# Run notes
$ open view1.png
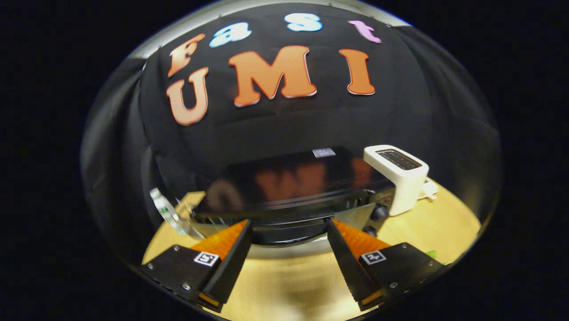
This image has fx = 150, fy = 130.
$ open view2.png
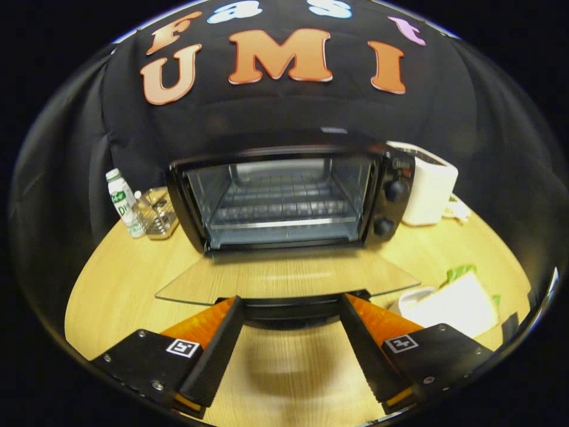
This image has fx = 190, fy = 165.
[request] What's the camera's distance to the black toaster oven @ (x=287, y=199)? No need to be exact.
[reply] 390 millimetres
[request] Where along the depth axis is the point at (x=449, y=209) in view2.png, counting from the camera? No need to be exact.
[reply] 396 millimetres
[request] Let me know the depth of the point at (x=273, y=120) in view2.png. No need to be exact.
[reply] 580 millimetres
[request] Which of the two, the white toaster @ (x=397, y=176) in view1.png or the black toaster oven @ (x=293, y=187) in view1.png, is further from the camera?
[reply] The white toaster
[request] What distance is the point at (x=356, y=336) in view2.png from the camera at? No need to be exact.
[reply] 90 millimetres
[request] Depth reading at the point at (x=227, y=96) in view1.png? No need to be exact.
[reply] 509 millimetres
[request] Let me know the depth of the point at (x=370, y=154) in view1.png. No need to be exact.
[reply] 378 millimetres
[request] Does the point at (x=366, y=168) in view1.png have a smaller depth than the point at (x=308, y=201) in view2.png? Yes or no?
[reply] Yes
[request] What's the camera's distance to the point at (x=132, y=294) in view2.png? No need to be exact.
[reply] 229 millimetres
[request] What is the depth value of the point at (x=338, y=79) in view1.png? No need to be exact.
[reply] 489 millimetres
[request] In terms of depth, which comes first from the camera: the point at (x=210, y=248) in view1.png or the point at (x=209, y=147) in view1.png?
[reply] The point at (x=210, y=248) in view1.png
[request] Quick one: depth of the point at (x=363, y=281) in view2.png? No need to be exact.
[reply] 255 millimetres
